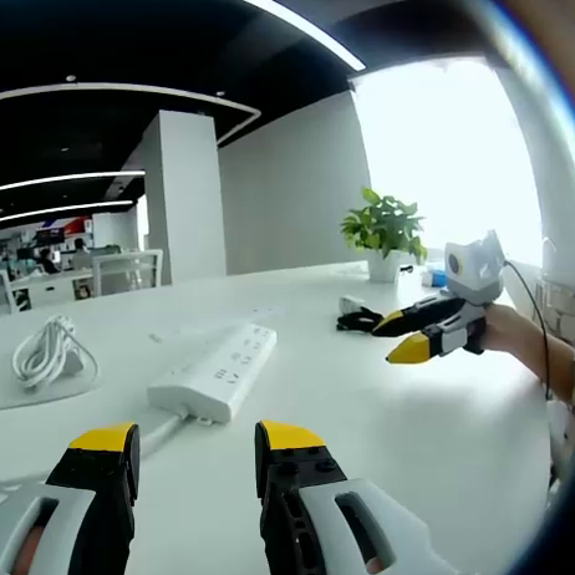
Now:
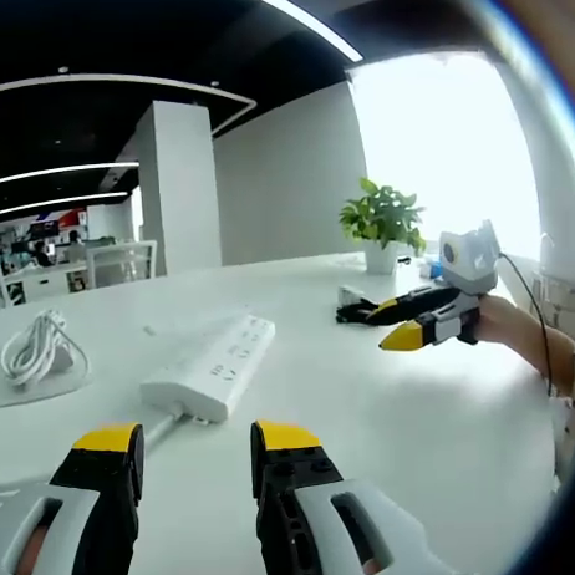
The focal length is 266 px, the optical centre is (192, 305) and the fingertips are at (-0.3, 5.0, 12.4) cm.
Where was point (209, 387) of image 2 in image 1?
[213, 389]
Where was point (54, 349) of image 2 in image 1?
[64, 353]
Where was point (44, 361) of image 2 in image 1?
[55, 365]
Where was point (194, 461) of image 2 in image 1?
[199, 458]
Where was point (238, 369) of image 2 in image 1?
[241, 373]
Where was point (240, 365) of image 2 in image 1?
[243, 370]
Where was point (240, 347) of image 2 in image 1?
[242, 354]
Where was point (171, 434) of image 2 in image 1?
[176, 434]
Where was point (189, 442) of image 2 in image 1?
[194, 441]
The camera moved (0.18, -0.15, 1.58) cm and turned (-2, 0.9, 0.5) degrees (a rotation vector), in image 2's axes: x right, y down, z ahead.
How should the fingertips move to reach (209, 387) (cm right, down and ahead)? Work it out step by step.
Match in image 1: (213, 389)
Lens distortion: small
With the camera's turn undone = (213, 389) rotated by (2, -0.9, -0.5) degrees = (209, 379)
Disparity in y = 379 - 387 = -8 px, too small to triangulate
Depth ~ 22.3 cm
Right of the camera ~ 1.5 cm
Down from the camera ~ 7.1 cm
Offset = (right, down, depth) - fingertips = (1.5, 7.1, 22.3) - (-0.3, 5.0, 12.4) = (1.8, 2.1, 9.9) cm
Would closing now pinch that exact spot? no
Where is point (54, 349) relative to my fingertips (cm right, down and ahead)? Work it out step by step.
Match in image 1: (64, 353)
Lens distortion: too large to triangulate
Depth ~ 30.3 cm
Right of the camera ~ -17.6 cm
Down from the camera ~ 5.6 cm
Offset = (right, down, depth) - fingertips = (-17.6, 5.6, 30.3) - (-0.3, 5.0, 12.4) = (-17.3, 0.6, 17.9) cm
Would closing now pinch that exact spot? no
